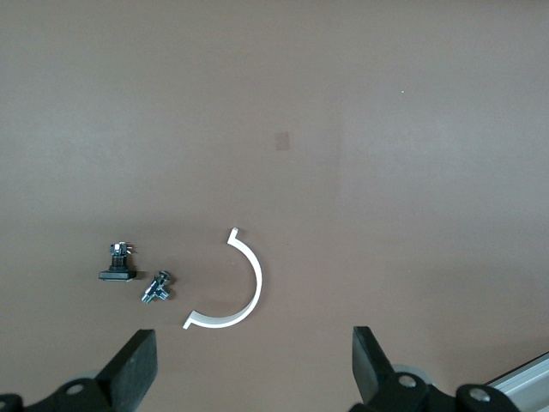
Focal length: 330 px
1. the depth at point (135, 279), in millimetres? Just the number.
579
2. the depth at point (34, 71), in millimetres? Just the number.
541
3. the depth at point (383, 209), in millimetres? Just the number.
564
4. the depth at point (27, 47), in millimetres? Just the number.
537
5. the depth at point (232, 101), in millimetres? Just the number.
545
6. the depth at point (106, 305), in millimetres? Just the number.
584
